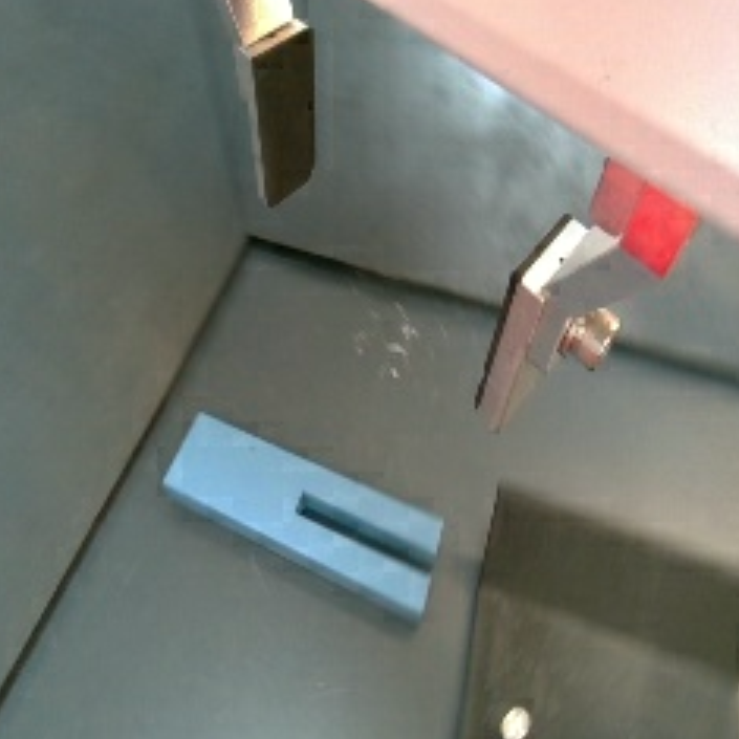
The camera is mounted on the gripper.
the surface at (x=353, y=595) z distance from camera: 25.4 centimeters
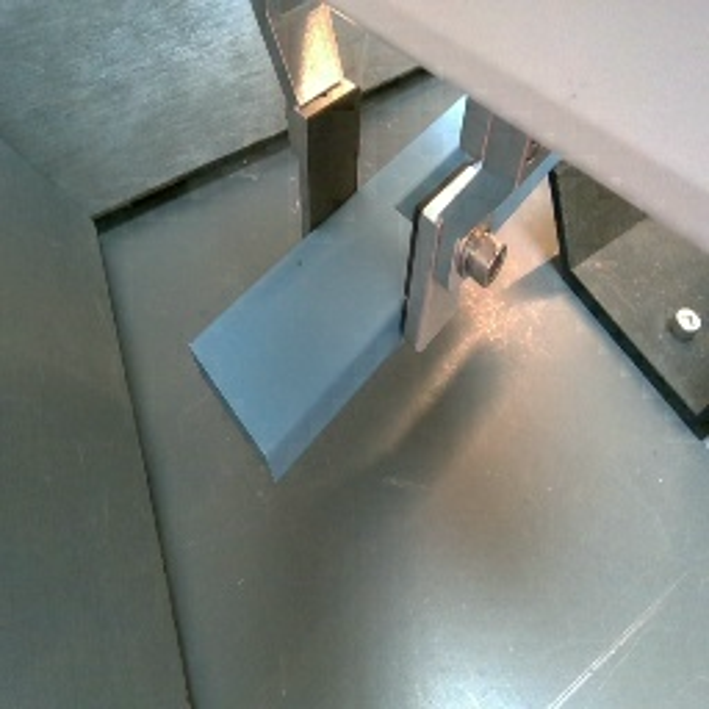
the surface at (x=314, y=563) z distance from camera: 16.1 centimeters
